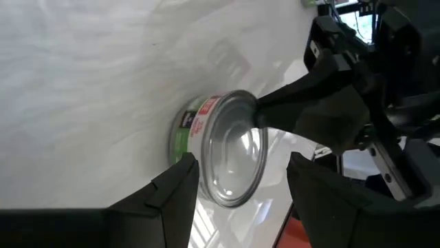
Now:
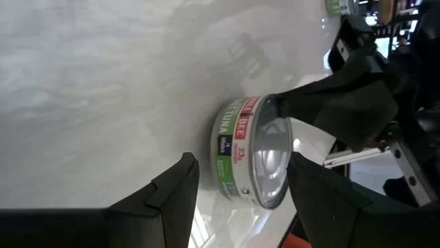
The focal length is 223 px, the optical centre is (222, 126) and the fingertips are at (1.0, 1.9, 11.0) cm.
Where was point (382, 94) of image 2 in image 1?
[353, 100]
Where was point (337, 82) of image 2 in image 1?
[311, 80]
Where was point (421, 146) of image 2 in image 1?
[394, 144]
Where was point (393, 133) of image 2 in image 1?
[369, 136]
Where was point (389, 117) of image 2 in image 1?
[363, 121]
